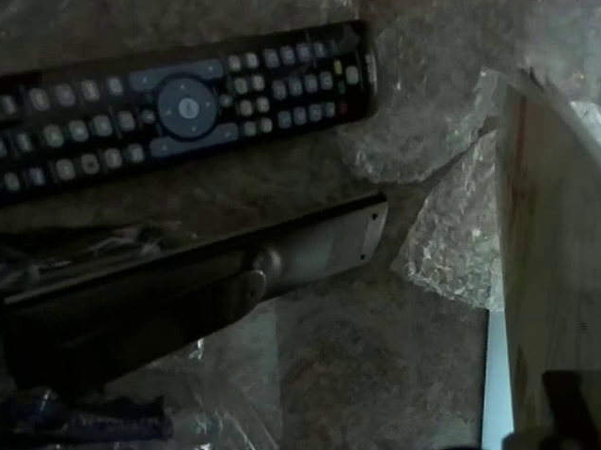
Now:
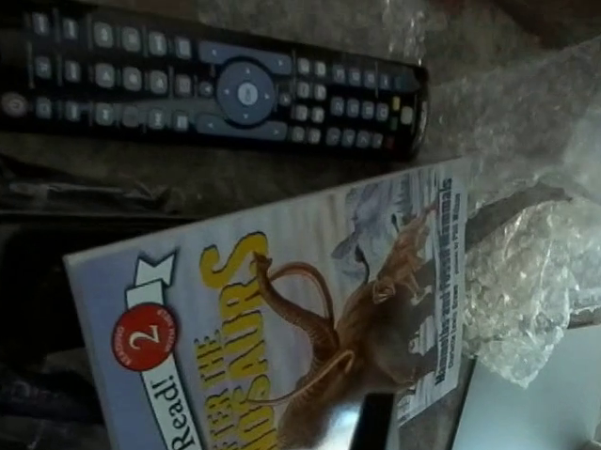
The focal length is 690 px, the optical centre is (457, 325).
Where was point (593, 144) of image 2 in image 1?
[553, 34]
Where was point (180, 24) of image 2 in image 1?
[107, 64]
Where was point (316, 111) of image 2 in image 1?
[260, 101]
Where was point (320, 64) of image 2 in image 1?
[250, 55]
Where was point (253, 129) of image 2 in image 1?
[205, 138]
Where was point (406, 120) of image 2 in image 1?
[353, 80]
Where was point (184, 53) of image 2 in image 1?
[117, 90]
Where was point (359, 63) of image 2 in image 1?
[289, 40]
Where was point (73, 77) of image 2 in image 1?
[26, 147]
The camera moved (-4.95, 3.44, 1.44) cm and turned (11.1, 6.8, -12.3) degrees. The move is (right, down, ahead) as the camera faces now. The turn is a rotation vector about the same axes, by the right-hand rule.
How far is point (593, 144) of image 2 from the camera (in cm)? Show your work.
Match in image 1: (553, 34)
Lens distortion: small
Corrected for the turn = (553, 34) rotated by (-11.1, -6.8, 12.3) degrees = (510, 199)
Disparity in x = 510 − 593 = -83 px
Pixels from centre = 510 − 457 = 53 px
Depth = (focal length × move right − pixels from centre × move ahead) / disparity = (690 × (-4.95) − 53 × 1.44) / (-83) = (-3415.5 − 76.32) / (-83) = -3491.82 / (-83) = 42.1 cm
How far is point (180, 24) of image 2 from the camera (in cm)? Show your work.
Match in image 1: (107, 64)
Lens distortion: small
Corrected for the turn = (107, 64) rotated by (-11.1, -6.8, 12.3) degrees = (76, 120)
Disparity in x = 76 − 180 = -104 px
Pixels from centre = 76 − 457 = -381 px
Depth = (focal length × move right − pixels from centre × move ahead) / disparity = (690 × (-4.95) − (-381) × 1.44) / (-104) = (-3415.5 − (-548.64)) / (-104) = -2866.86 / (-104) = 27.6 cm
